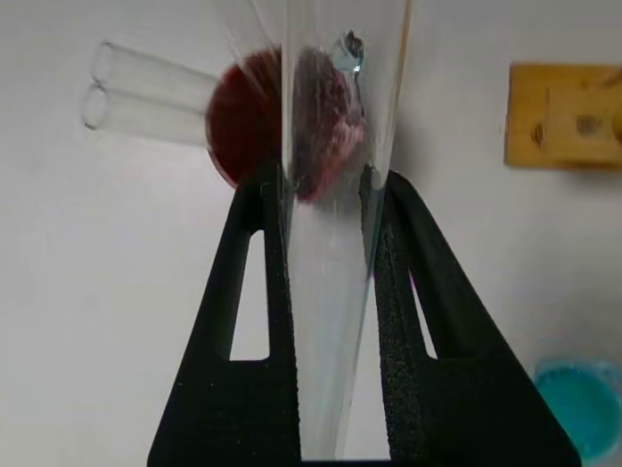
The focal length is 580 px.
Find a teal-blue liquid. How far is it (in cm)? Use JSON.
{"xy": [583, 401], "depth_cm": 35.0}
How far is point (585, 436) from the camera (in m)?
0.349
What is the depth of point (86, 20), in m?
0.424
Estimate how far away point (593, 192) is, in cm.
35.6
